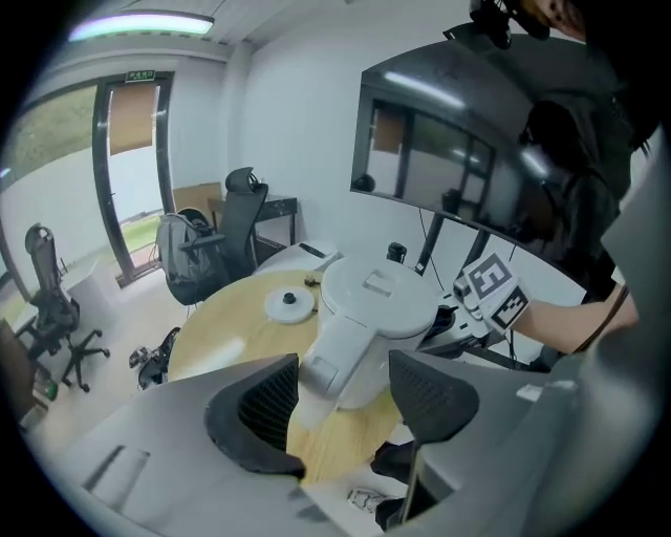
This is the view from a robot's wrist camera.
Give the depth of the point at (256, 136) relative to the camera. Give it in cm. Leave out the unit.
125.8
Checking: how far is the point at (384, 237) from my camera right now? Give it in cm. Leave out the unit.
111.1
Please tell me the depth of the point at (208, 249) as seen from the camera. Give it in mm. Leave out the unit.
643
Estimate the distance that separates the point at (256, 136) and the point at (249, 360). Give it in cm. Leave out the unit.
198.6
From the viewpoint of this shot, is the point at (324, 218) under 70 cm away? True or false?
False
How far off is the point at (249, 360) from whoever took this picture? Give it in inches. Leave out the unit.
11.2
